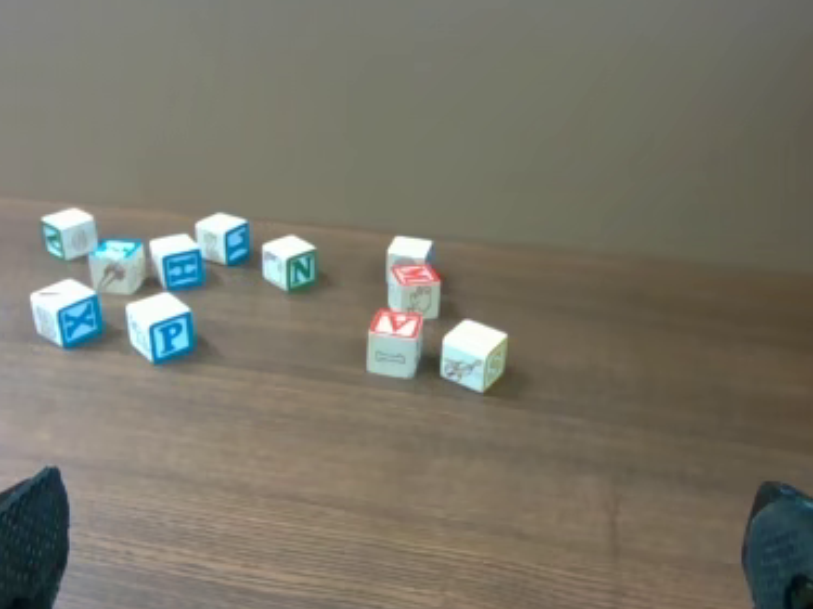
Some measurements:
**Question:** To reach the red-faced cube at x=417, y=284, which way would the pale wooden letter cube at x=118, y=263 need to slide across the image, right or left? Return JSON.
**Answer:** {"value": "right"}

**Question:** Considering the gripper fingers open to 8 cm, is the pale wooden letter cube at x=118, y=263 too wide to fit between them? Return JSON.
**Answer:** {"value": false}

